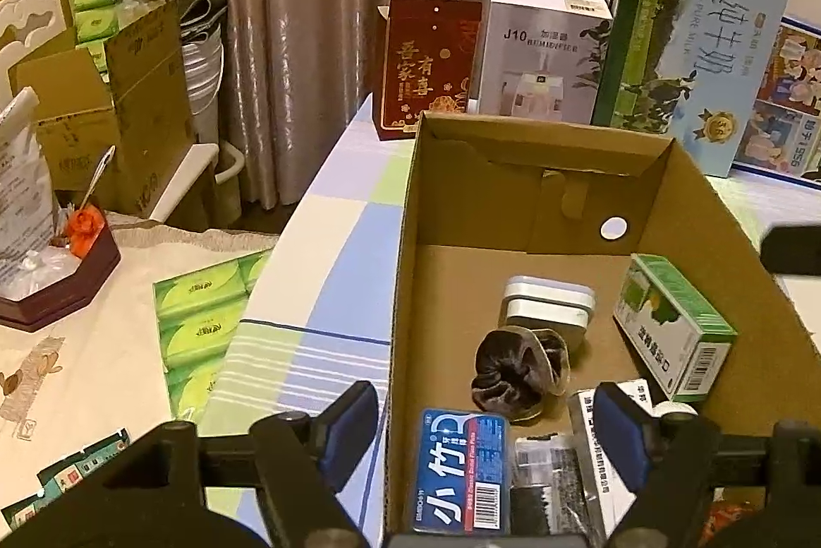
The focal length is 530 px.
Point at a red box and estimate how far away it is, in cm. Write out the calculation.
Location: (424, 70)
Edge pixels: (383, 65), (472, 76)
Size in the image = √((472 - 383)² + (76 - 65)²) = 90 px
True size ≈ 10.1 cm
Depth = focal length · true size / size in the image = 530 · 10.1 / 90 = 59.5 cm
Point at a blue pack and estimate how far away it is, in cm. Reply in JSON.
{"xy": [457, 473], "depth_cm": 26.8}
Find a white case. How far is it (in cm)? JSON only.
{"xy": [547, 311], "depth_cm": 34.5}
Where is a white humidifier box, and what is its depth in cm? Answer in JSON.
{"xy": [544, 49], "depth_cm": 54.0}
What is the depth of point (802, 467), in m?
0.07
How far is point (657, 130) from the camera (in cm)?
60.3
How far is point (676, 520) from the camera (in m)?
0.07
